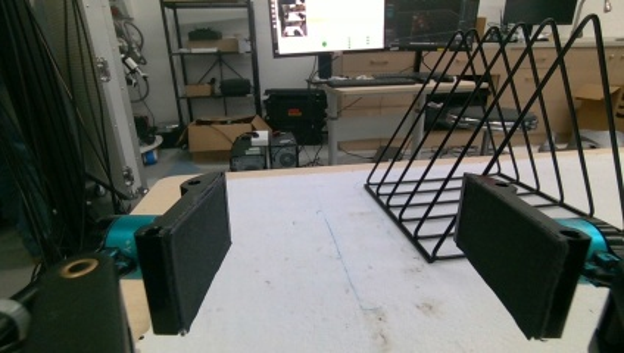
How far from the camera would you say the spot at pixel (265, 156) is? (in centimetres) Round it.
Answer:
I'd estimate 154 centimetres.
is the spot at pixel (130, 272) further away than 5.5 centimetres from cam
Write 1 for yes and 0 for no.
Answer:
1
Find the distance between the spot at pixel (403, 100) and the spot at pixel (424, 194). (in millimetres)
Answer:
Approximately 1987 millimetres.
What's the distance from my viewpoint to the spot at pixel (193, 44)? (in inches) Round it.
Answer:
Roughly 112 inches.
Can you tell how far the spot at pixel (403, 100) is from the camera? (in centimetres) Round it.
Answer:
222 centimetres or so.
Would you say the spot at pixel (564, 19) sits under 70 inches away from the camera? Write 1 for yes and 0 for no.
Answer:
0
